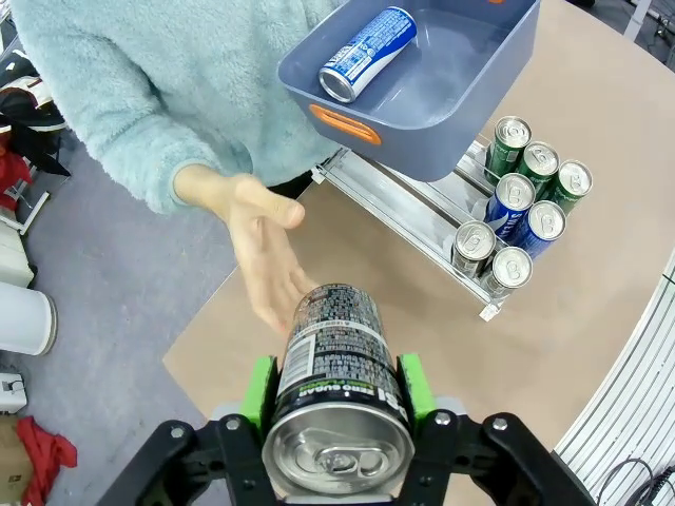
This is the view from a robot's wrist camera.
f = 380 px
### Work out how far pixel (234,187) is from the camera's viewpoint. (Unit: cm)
33.6 cm

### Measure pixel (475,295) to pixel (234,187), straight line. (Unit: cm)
39.2 cm

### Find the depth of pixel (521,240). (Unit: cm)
47.2 cm

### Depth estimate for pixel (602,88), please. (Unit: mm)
582 mm

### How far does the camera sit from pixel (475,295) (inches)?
21.7 in

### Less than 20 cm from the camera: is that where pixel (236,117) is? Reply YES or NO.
NO

